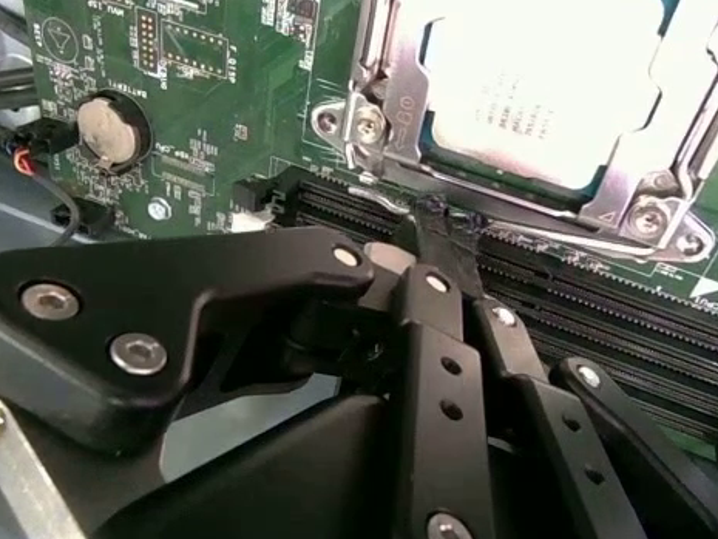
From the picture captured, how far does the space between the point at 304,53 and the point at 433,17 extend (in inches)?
1.44

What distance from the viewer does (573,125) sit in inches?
5.12

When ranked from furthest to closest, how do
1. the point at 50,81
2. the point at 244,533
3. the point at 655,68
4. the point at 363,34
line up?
the point at 50,81 > the point at 363,34 > the point at 655,68 > the point at 244,533

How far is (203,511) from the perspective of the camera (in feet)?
0.202

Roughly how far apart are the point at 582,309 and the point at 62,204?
164 millimetres

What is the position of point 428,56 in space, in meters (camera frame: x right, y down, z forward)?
(0.015, -0.047, 0.135)

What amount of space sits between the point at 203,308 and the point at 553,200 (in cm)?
9.2

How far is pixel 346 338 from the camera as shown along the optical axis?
0.110m

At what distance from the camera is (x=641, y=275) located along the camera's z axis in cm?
14.9

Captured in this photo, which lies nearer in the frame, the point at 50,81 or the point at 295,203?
the point at 295,203

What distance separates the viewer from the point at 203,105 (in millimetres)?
173

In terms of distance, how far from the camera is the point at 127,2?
6.48 inches

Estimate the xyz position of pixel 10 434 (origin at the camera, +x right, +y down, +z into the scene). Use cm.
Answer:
(-3.9, 1.9, 7.0)

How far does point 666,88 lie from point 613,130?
0.013 m

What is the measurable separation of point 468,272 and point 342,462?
6.9 cm

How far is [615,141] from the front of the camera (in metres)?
0.129

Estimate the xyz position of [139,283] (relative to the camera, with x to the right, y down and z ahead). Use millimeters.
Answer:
(-29, 2, 82)

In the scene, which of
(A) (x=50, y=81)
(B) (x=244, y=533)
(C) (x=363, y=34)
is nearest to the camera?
(B) (x=244, y=533)

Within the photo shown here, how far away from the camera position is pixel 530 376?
10.6 cm

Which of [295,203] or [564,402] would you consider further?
[295,203]

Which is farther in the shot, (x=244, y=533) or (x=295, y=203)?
(x=295, y=203)

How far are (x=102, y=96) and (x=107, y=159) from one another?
0.063 feet

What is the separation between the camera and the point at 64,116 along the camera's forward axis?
0.636 feet
